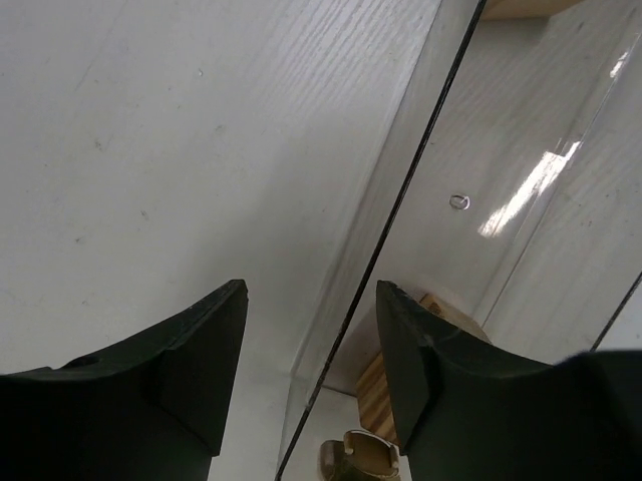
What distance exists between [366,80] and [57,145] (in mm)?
130

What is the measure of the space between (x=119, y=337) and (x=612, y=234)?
0.760 feet

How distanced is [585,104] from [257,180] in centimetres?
13.5

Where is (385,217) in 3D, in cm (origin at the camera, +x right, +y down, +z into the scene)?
(2.7, -1.2, 16.9)

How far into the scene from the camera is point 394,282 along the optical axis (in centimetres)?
17.8

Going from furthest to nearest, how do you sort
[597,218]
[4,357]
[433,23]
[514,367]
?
[4,357] → [597,218] → [433,23] → [514,367]

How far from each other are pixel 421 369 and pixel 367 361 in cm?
11.6

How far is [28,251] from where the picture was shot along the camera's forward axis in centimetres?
17.7

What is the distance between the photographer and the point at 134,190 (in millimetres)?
168

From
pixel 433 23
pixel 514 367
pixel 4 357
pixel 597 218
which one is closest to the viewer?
pixel 514 367

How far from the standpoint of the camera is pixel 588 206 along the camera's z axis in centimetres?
16.6

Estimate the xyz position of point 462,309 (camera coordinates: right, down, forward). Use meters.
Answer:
(0.065, 0.029, 0.182)

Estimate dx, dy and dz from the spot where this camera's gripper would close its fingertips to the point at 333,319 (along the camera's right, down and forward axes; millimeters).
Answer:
(10, 18, 35)

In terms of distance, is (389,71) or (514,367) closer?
(514,367)

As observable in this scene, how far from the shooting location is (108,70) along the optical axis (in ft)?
0.501

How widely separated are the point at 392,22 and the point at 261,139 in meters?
0.067

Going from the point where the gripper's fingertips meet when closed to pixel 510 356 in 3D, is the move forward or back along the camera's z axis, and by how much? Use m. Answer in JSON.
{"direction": "back", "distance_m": 0.074}

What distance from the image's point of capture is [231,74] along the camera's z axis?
153 millimetres

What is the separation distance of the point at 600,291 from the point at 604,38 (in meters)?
0.106

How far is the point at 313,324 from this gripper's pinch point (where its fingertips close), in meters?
0.042

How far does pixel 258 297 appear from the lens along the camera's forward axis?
18.2 cm

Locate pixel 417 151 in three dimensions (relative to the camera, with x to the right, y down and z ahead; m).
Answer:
(0.038, -0.039, 0.160)

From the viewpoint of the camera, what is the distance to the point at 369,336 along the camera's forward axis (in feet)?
0.614

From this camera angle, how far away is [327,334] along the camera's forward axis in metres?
0.187

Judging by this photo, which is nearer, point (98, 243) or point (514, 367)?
point (514, 367)

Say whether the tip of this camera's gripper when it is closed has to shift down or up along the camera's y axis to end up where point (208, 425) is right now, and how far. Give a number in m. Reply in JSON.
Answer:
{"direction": "down", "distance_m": 0.032}
